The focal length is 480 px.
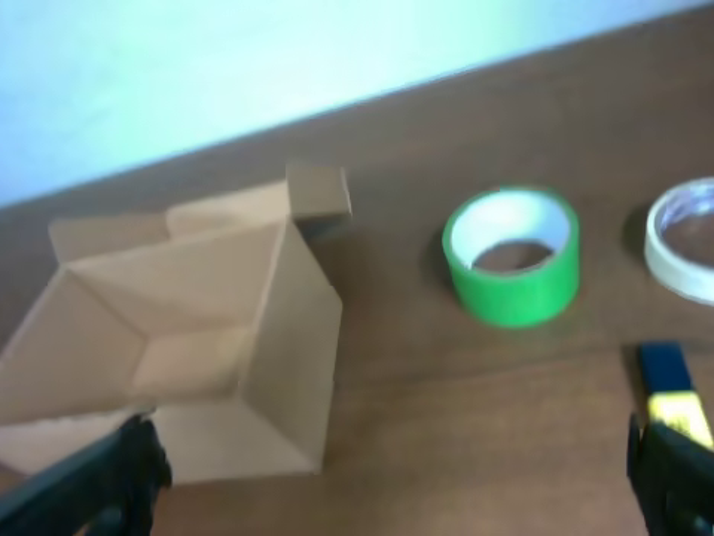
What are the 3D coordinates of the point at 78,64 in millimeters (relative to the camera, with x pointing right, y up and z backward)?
(-333, 244, -606)

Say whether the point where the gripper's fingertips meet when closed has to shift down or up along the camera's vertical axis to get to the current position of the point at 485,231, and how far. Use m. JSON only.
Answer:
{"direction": "up", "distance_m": 0.063}

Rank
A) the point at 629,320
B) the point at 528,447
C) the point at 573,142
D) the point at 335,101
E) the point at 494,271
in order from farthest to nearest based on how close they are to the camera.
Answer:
the point at 335,101
the point at 573,142
the point at 494,271
the point at 629,320
the point at 528,447

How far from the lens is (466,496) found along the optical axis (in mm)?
268

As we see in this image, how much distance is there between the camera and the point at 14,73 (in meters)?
0.618

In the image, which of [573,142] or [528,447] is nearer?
[528,447]

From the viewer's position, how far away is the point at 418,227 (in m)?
0.425

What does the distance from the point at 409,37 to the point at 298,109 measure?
0.558 ft

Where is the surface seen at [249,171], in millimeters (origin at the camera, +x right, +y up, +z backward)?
(-126, 114, -587)

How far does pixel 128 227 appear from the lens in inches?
18.01

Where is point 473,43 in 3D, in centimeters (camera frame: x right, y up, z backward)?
(14.0, 26.8, -56.4)

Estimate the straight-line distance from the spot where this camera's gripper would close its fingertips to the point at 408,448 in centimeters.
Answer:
21.9

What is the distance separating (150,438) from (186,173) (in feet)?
1.936

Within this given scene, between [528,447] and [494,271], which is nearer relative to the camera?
[528,447]

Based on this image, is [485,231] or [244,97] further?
[244,97]

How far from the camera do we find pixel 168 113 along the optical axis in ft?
2.133

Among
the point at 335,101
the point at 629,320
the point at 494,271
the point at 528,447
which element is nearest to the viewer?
the point at 528,447

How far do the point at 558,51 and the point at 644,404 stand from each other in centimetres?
43.5

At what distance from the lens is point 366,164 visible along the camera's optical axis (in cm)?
51.5

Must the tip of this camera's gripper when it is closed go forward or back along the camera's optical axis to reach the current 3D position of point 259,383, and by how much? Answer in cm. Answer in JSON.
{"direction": "forward", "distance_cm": 16.3}

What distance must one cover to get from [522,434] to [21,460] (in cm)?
30.8

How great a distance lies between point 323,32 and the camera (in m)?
0.564

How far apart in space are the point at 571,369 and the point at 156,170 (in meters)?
0.586

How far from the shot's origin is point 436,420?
0.303 metres

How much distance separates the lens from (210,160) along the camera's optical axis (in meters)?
0.641

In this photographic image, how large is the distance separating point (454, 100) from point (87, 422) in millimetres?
463

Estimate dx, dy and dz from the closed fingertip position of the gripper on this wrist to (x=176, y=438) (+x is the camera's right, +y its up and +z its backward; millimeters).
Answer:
(-107, -60, -181)
